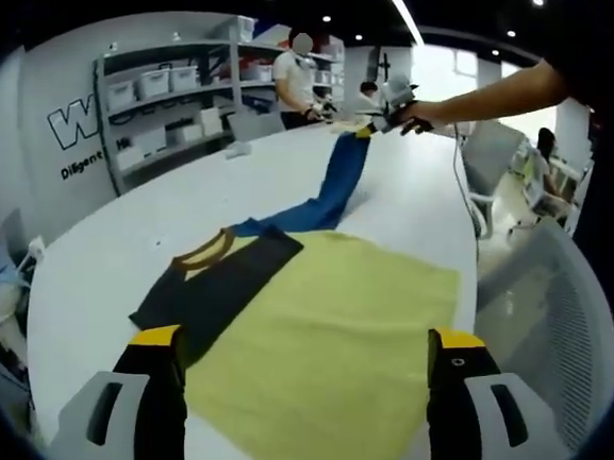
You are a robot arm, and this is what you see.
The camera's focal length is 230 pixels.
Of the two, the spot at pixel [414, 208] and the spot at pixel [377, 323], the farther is the spot at pixel [414, 208].
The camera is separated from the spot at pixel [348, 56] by 4.434m.
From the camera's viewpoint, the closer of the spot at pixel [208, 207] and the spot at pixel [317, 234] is the spot at pixel [317, 234].
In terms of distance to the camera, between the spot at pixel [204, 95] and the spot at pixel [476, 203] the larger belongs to the spot at pixel [204, 95].
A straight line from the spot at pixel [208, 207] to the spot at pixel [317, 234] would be 0.315m long.
